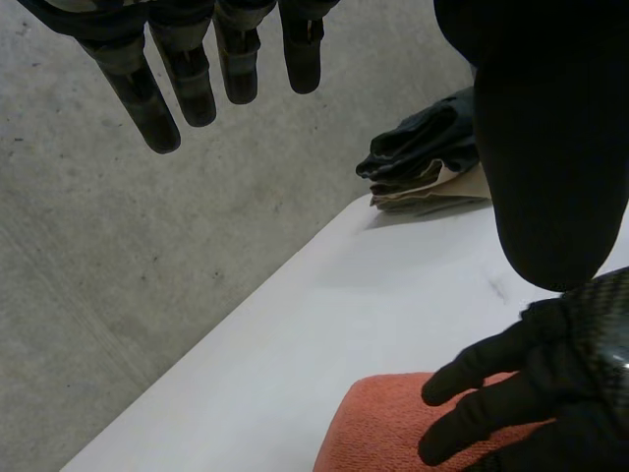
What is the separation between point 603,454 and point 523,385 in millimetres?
32

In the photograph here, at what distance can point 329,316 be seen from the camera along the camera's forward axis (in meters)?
0.521

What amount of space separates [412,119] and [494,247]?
230mm

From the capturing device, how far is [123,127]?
66.3 cm

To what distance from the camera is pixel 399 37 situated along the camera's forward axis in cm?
124.2

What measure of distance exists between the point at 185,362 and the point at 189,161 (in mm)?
367

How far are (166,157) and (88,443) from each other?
480 mm

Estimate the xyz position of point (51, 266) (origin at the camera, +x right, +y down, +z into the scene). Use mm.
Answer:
(-395, 41, 573)

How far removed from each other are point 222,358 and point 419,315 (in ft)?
1.035

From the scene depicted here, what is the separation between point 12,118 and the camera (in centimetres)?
56.3

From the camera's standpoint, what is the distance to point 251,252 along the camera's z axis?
31.44 inches

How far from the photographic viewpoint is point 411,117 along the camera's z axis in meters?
0.586

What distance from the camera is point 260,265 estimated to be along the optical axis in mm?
811

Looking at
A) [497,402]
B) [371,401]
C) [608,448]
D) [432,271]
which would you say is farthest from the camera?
[432,271]

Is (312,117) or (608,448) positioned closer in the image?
(608,448)

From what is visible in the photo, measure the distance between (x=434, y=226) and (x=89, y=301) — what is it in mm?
550

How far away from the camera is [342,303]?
534 mm

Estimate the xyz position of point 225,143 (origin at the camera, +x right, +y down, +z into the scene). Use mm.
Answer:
(-184, -197, 789)

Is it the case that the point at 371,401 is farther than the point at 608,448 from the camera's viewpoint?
Yes

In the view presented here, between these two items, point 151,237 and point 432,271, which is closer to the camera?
point 432,271

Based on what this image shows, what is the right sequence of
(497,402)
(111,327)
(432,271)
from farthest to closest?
(111,327) > (432,271) > (497,402)

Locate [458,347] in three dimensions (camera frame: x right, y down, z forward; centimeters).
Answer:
(13.0, 9.8, 34.8)

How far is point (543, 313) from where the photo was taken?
0.547 feet
